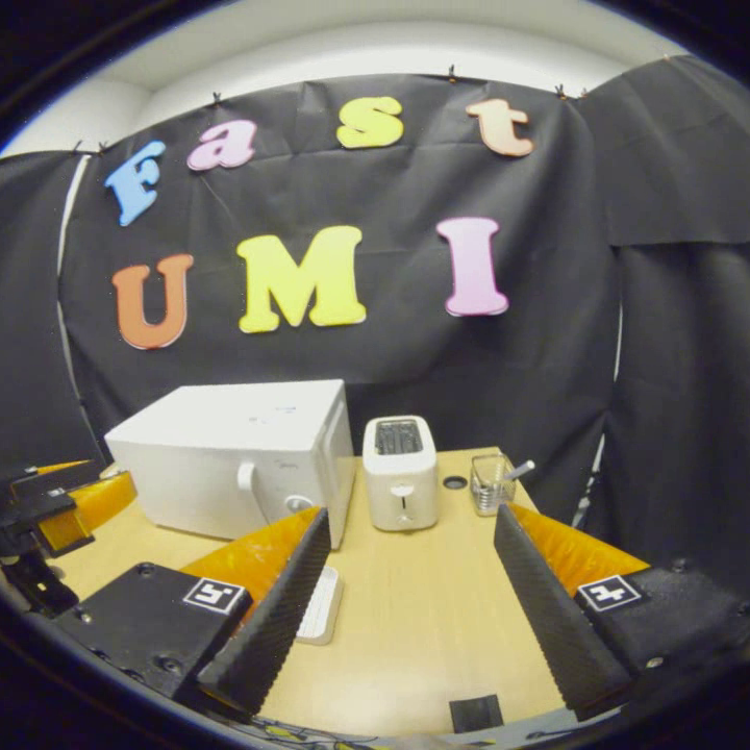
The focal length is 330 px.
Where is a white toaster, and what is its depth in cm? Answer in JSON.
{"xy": [398, 439], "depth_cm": 58.9}
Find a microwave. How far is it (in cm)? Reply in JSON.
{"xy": [235, 451], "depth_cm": 41.4}
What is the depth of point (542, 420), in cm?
89.5
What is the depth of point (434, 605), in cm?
36.5
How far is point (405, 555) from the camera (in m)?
0.475
